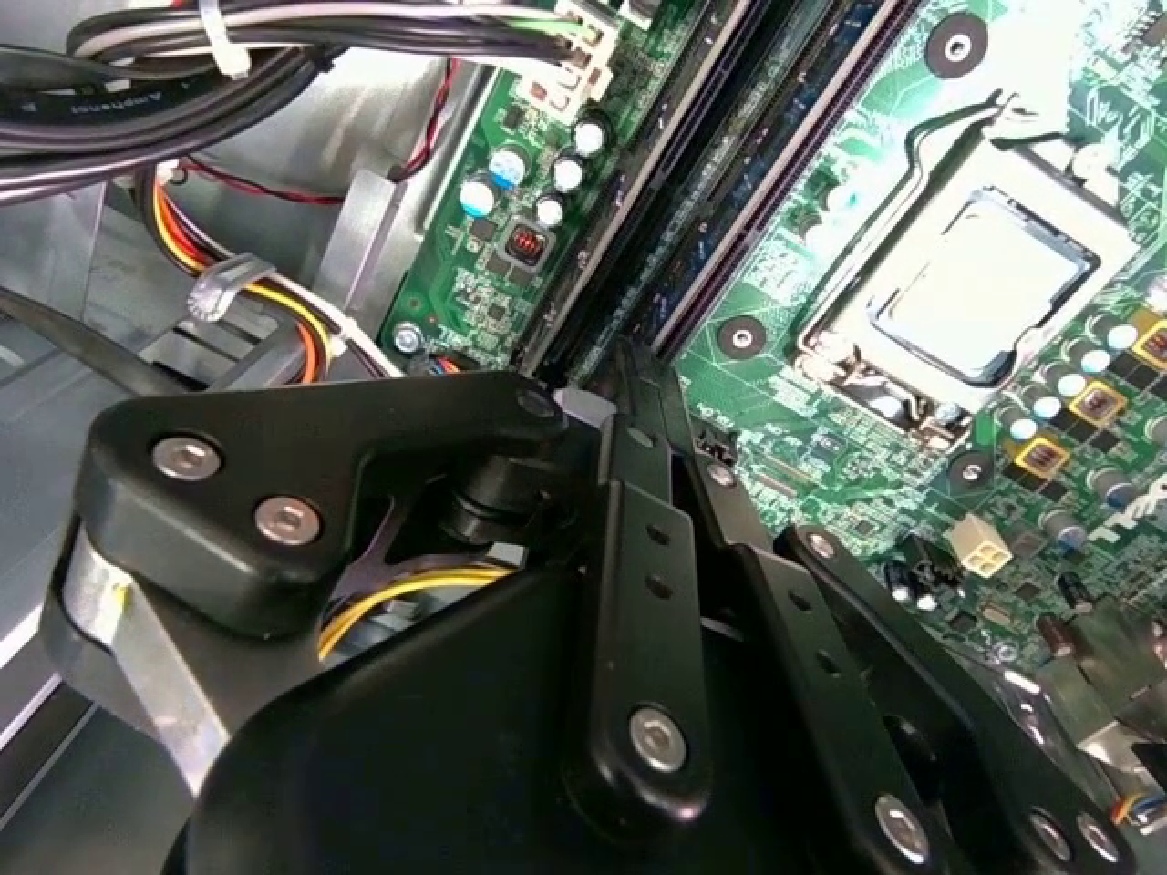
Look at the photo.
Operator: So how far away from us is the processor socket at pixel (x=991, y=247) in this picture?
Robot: Roughly 15.9 centimetres from the viewpoint.
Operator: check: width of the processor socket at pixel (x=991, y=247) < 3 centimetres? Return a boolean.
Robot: False
